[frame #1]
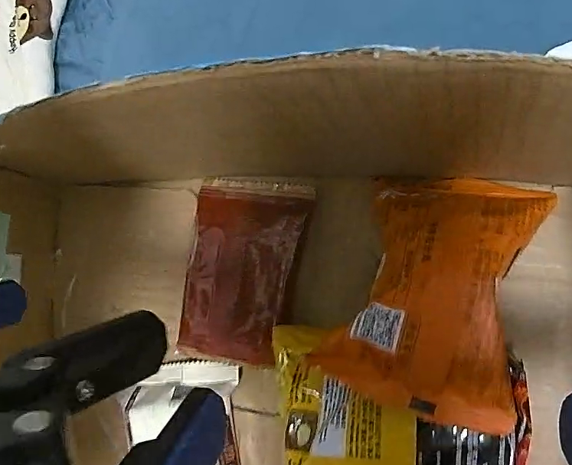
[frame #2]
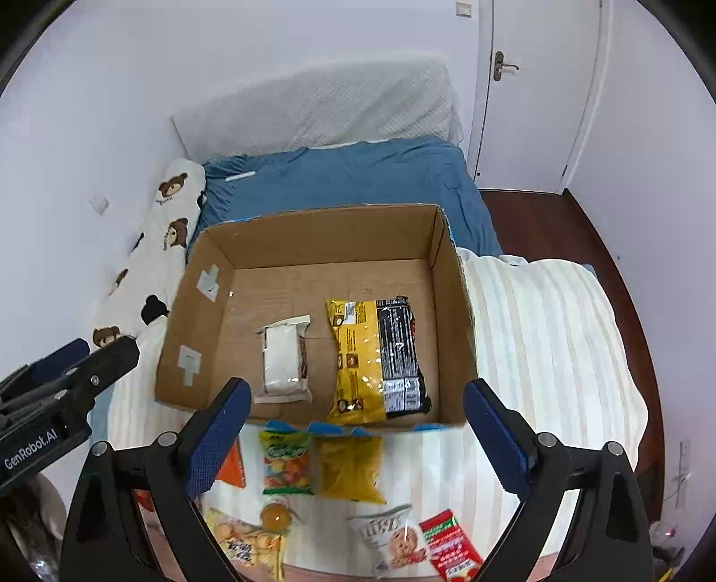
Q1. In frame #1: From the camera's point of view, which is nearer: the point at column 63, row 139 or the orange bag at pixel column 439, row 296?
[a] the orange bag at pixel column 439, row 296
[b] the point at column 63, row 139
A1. a

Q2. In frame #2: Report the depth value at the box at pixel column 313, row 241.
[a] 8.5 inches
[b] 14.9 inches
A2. b

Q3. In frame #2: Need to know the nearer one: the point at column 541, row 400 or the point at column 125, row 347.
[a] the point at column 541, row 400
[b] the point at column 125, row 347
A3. b

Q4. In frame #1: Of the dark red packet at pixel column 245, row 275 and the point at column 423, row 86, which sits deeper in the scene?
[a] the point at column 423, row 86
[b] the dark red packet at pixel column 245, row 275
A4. b

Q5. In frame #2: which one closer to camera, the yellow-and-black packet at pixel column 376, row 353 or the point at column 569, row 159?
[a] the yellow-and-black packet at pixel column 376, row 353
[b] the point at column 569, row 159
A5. a

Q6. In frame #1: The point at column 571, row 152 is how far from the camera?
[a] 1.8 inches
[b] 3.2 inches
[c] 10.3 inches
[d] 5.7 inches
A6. d

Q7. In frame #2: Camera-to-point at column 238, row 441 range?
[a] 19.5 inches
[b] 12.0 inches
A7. b

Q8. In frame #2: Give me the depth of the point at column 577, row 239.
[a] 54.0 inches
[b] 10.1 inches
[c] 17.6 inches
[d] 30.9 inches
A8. a

